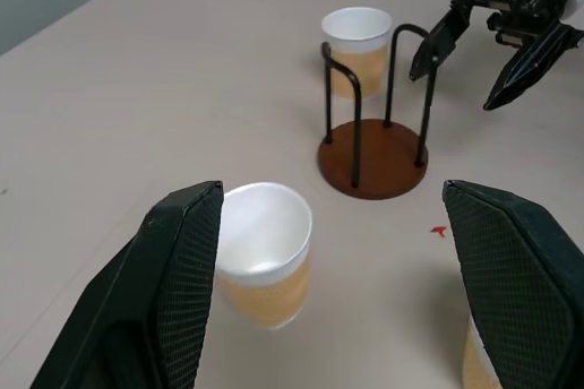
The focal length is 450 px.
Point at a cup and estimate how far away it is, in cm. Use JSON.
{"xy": [266, 222], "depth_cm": 31.7}
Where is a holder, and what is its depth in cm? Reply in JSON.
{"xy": [394, 161], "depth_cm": 42.0}
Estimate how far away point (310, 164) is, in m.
0.436
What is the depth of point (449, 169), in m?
0.414
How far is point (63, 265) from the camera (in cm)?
37.9
